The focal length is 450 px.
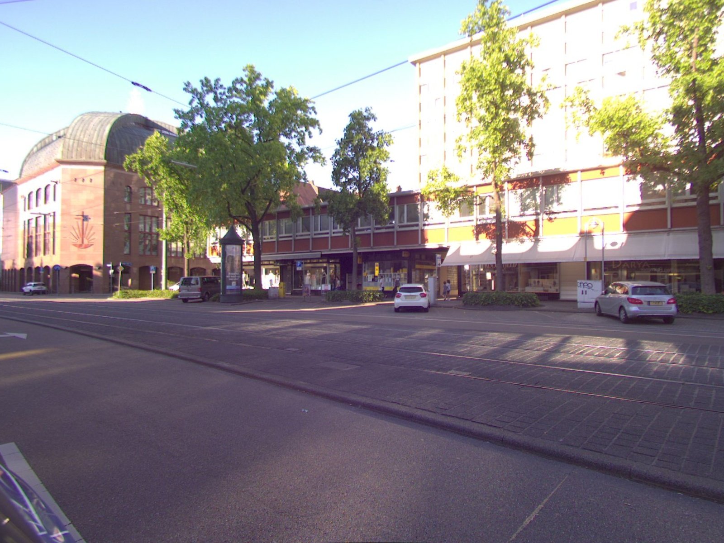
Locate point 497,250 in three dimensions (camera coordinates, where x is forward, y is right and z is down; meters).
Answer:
(25.26, 7.72, -1.16)

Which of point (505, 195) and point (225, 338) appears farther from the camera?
point (505, 195)

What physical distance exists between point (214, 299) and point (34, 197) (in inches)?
1922

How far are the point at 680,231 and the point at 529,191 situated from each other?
8.58 metres

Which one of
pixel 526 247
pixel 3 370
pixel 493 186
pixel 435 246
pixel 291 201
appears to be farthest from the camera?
pixel 291 201

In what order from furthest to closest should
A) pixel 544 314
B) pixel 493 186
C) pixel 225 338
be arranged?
1. pixel 493 186
2. pixel 544 314
3. pixel 225 338

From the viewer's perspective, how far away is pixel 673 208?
75.7 ft

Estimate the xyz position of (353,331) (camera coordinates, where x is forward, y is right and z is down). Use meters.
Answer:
(12.43, -0.21, 1.61)

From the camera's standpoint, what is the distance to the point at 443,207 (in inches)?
1030

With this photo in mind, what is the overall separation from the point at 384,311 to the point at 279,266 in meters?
21.3

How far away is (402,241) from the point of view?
1350 inches

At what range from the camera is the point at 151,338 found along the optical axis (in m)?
11.0

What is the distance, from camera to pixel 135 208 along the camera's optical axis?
202 feet

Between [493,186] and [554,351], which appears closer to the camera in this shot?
[554,351]

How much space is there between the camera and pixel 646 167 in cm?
1975

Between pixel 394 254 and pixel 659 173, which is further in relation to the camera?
pixel 394 254

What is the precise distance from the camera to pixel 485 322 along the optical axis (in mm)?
16967

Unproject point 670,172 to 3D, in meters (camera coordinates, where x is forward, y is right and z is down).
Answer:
(20.73, 14.62, -4.56)

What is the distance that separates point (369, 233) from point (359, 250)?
1702mm

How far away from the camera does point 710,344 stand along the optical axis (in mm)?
10263

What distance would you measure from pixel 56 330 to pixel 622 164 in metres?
24.8

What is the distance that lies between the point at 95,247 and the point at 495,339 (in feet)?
197

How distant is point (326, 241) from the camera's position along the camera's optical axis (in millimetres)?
39143
